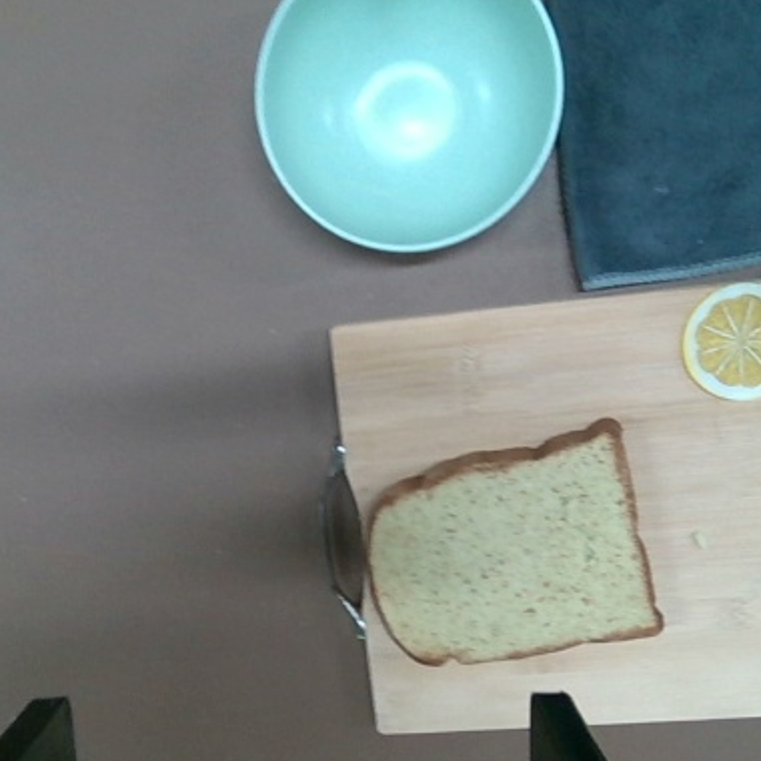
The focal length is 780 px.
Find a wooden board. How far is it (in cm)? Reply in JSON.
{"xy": [433, 389], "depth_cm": 40.5}
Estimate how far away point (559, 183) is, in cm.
39.0
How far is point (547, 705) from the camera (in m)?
0.140
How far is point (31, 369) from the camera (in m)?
0.433
